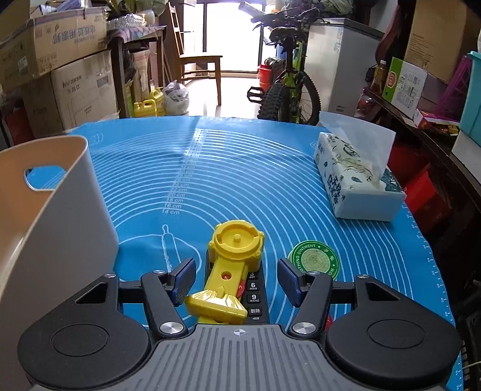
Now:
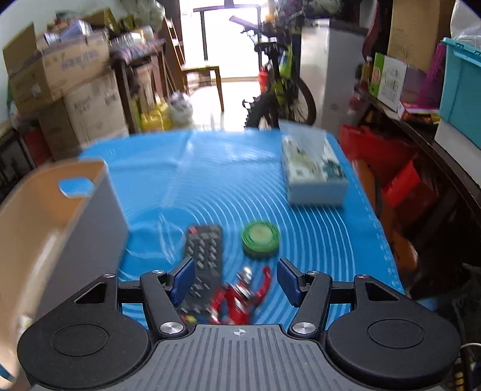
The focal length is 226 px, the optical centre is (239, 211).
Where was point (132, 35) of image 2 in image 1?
[133, 15]
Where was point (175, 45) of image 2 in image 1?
[176, 31]
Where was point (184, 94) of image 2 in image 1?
[180, 84]
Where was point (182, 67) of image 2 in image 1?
[181, 55]
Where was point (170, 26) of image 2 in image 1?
[172, 11]
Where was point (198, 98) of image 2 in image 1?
[194, 90]
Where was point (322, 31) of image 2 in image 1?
[333, 30]
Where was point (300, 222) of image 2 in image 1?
[350, 239]
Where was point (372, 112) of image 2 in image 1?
[381, 117]
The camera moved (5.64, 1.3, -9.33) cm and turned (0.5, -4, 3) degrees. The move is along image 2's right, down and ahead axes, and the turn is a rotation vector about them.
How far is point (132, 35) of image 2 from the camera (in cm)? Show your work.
Match in image 1: (133, 15)
Lens distortion: too large to triangulate
Depth ≈ 91.5 cm
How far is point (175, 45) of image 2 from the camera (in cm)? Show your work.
Match in image 1: (176, 31)
Lens distortion: too large to triangulate
Depth ≈ 146.6 cm
